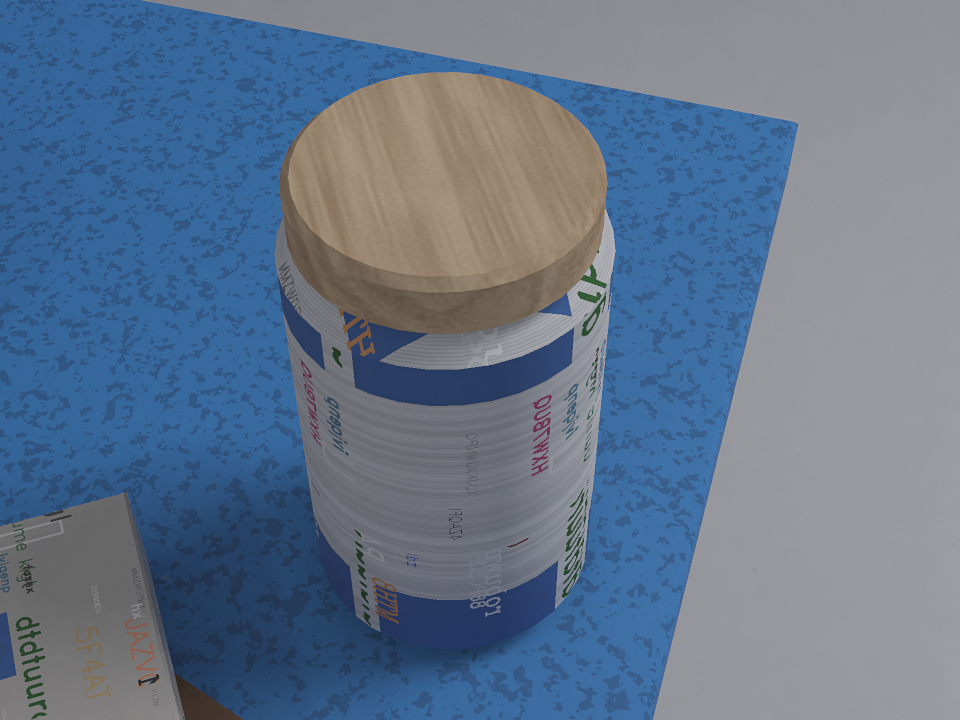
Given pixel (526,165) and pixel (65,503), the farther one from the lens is pixel (65,503).
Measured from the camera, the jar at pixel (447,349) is twenty-seven centimetres away.
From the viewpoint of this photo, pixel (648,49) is one hundred fifty-one centimetres away.
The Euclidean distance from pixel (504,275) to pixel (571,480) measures seven centimetres.
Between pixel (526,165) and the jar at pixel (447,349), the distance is four centimetres.
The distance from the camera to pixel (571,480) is thirty-two centimetres.
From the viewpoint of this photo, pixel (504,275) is twenty-six centimetres away.
